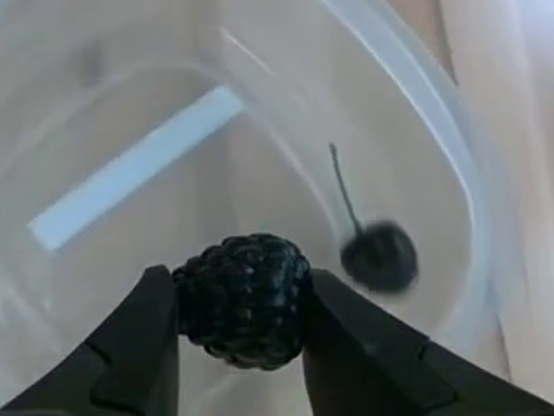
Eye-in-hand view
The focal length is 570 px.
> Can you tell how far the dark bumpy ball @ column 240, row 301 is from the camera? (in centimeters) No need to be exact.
10 cm
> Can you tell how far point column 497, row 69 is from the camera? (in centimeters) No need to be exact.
25 cm
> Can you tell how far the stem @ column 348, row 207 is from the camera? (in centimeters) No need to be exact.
21 cm
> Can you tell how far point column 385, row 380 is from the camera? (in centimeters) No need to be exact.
7 cm
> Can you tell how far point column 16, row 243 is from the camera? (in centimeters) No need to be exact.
17 cm
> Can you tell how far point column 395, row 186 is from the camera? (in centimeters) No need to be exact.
22 cm
